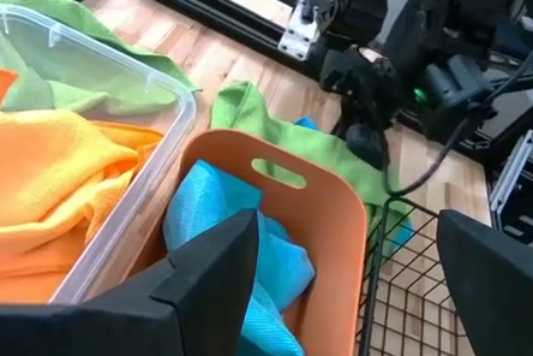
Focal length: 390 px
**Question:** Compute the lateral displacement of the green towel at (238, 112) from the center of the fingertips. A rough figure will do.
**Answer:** Around 0.11 m to the left.

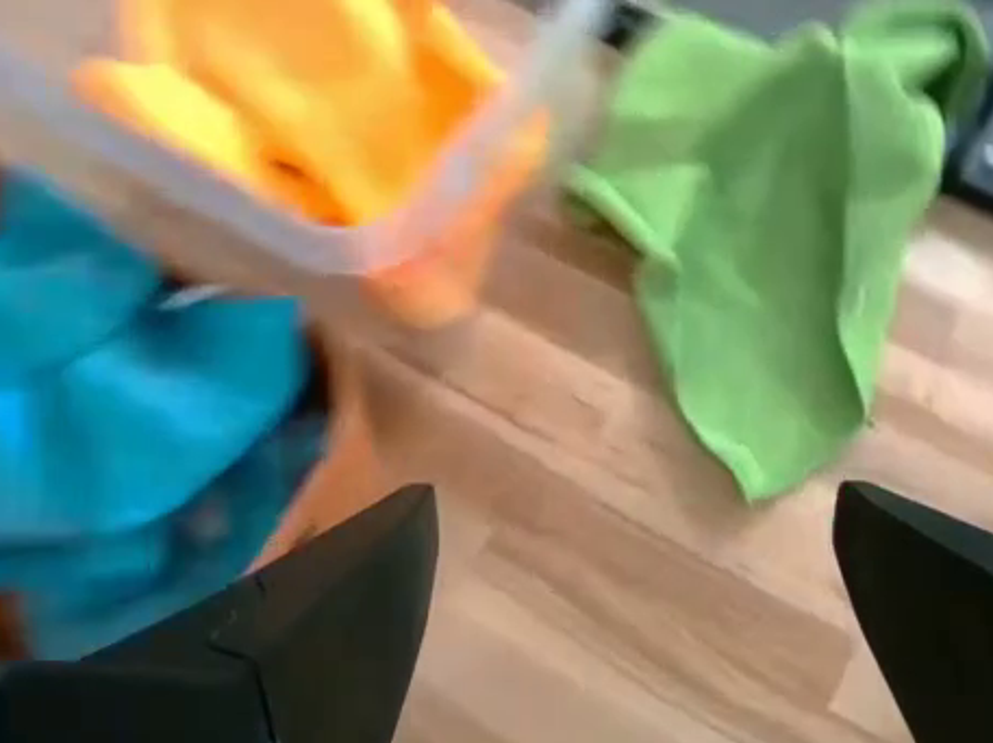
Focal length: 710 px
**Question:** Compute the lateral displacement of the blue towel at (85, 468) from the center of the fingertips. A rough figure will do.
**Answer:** Around 0.18 m to the left.

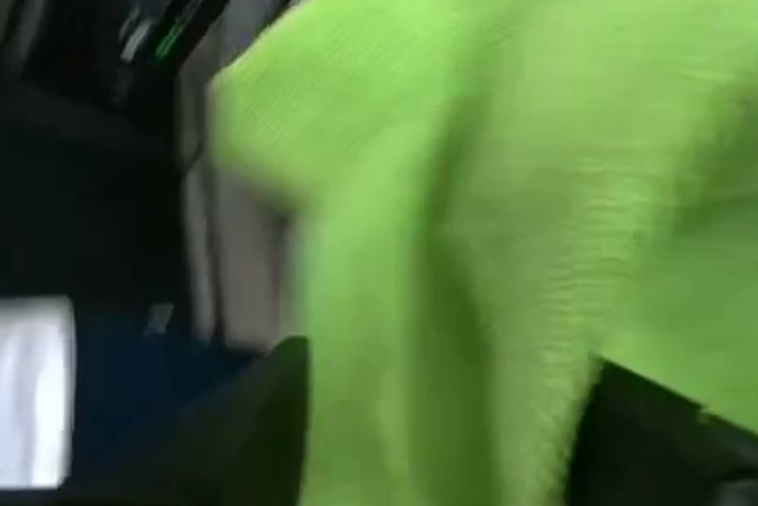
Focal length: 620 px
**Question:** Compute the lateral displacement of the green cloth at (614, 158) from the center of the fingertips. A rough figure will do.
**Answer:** Around 0.03 m to the right.

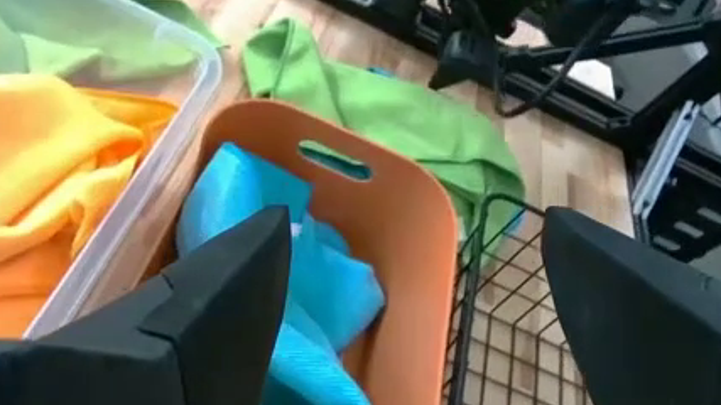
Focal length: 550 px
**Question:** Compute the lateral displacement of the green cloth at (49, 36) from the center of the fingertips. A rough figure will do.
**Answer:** Around 0.22 m to the left.

